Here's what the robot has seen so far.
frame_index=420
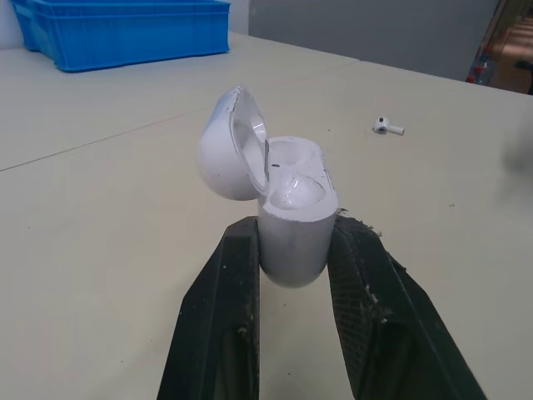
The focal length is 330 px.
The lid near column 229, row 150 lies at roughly 76 mm from the camera.
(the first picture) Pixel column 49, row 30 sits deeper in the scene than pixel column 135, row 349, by 293 mm.
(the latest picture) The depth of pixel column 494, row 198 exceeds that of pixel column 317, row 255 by 171 mm.
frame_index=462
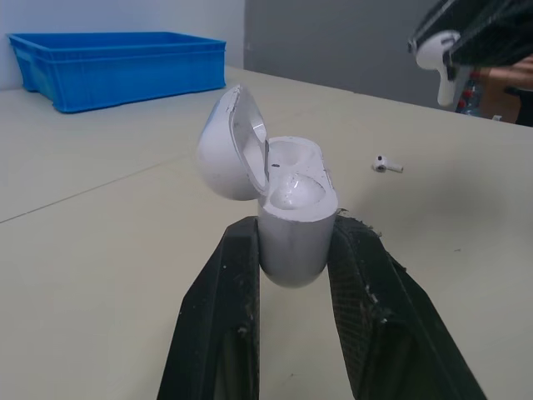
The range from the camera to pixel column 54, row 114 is 450 mm.
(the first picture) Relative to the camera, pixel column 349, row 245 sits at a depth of 76 mm.
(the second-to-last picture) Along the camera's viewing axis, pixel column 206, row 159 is 77 mm out.
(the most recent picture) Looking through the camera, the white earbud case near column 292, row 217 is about 77 mm away.
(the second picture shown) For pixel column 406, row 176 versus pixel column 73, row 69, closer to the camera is pixel column 406, row 176.
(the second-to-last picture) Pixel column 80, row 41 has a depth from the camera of 443 mm.
